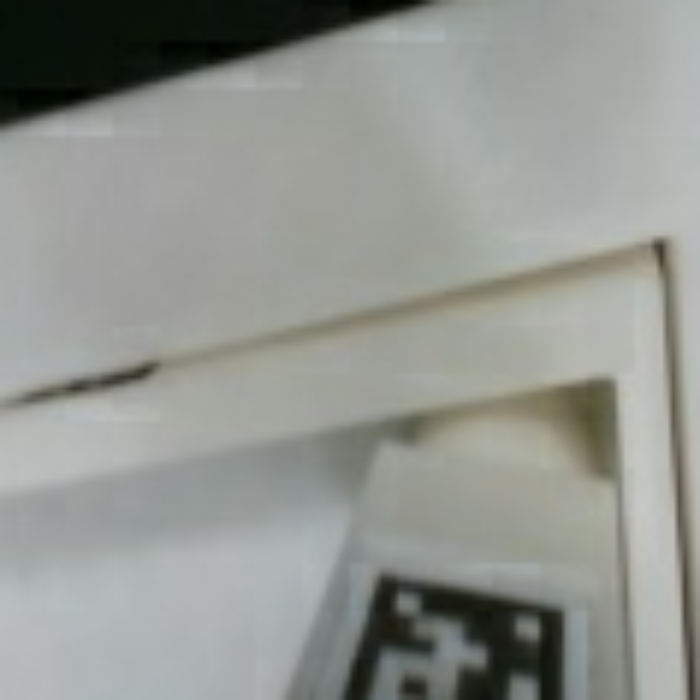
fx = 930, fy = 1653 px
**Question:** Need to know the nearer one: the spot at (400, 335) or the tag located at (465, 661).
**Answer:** the tag located at (465, 661)

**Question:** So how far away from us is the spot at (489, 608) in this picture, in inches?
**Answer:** 3.9 inches

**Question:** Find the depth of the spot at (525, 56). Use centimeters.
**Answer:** 11.6 centimeters

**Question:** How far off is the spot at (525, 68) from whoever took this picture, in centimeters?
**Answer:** 11.6 centimeters

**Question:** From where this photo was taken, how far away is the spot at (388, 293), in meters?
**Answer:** 0.125 meters

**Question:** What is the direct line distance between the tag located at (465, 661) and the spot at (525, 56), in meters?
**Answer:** 0.047 meters

